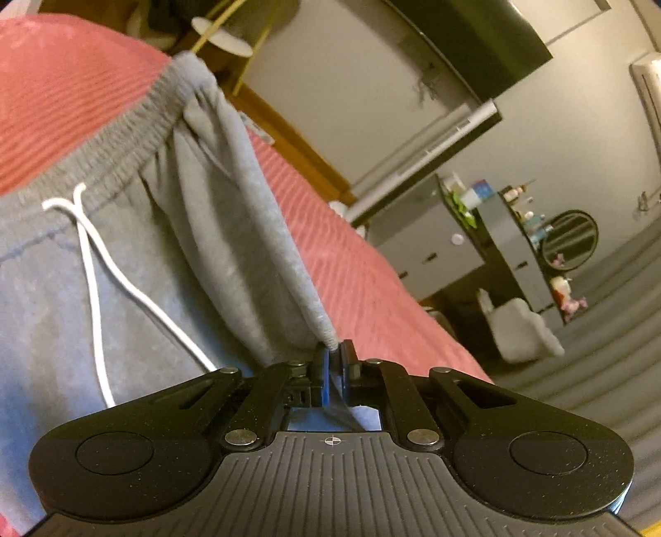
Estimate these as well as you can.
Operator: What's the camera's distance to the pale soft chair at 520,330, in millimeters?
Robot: About 1301 mm.
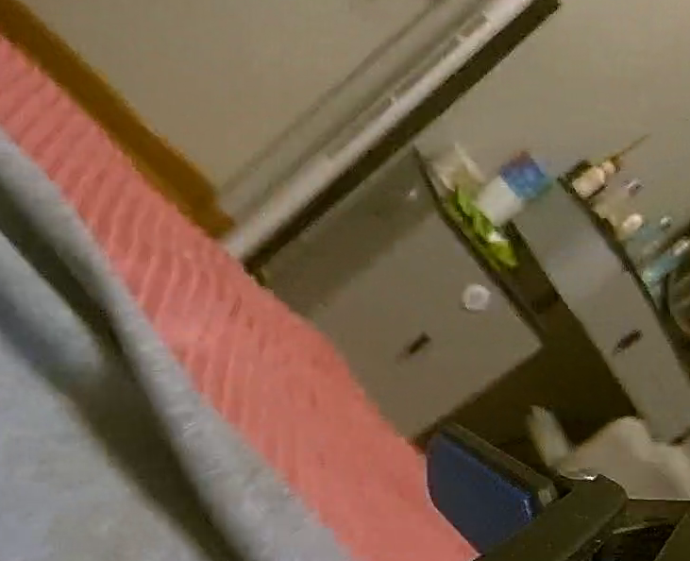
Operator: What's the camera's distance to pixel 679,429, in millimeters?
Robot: About 1621 mm.
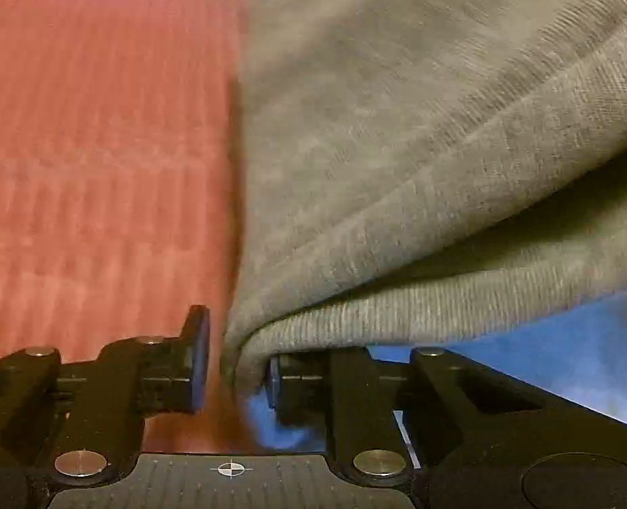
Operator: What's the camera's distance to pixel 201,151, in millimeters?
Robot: About 248 mm.
